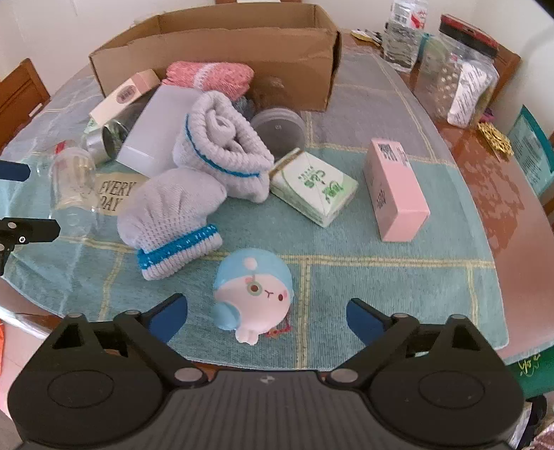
**Question:** between the point at column 380, row 426 and the teal checked cloth seen at column 382, row 278 which is further from camera
Reply in plain English.
**Answer:** Comparing the point at column 380, row 426 with the teal checked cloth seen at column 382, row 278, the object at greater depth is the teal checked cloth seen at column 382, row 278.

**Question:** Find the depth of the green tissue pack seen at column 311, row 189. Reply in plain English.
**Answer:** The estimated depth of the green tissue pack seen at column 311, row 189 from the camera is 197mm.

**Question:** Which one's nearer, the point at column 184, row 240 or the point at column 174, row 103? Reply in plain English.
**Answer:** For the point at column 184, row 240 versus the point at column 174, row 103, closer to the camera is the point at column 184, row 240.

**Question:** Is the distance from the camera to the point at column 281, row 134 smaller than the distance from the camera to the pink box seen at column 396, row 192? Reply YES or NO.
**Answer:** NO

**Question:** distance camera the point at column 389, row 262
Reply in plain English.
**Answer:** The camera is separated from the point at column 389, row 262 by 185mm.

